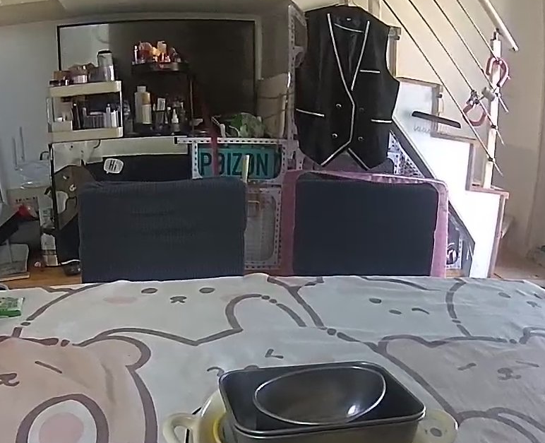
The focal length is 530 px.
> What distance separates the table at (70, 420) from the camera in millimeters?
449
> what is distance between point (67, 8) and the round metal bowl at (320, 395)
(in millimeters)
2255
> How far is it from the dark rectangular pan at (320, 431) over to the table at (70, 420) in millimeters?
269
